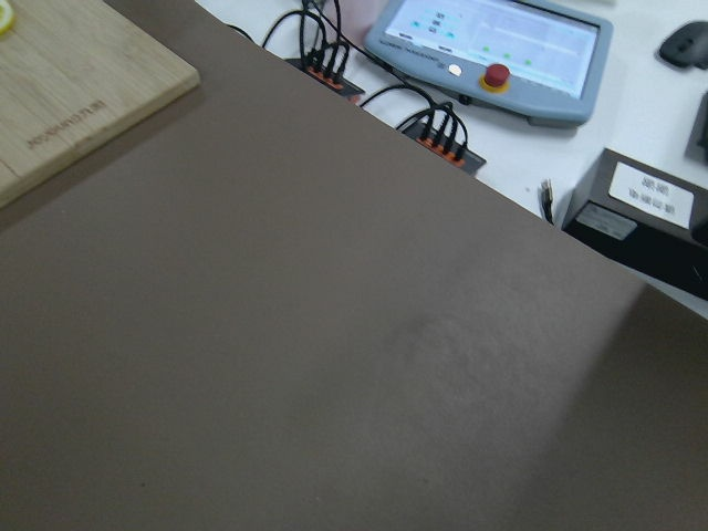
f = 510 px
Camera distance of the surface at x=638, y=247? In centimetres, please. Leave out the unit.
51.3
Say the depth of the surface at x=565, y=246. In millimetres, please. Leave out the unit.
426
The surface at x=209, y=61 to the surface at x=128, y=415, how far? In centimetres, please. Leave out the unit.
33.5
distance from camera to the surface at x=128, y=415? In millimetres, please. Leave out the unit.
328
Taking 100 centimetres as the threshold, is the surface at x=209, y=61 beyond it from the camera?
no
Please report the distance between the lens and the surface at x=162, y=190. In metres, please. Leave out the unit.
0.415
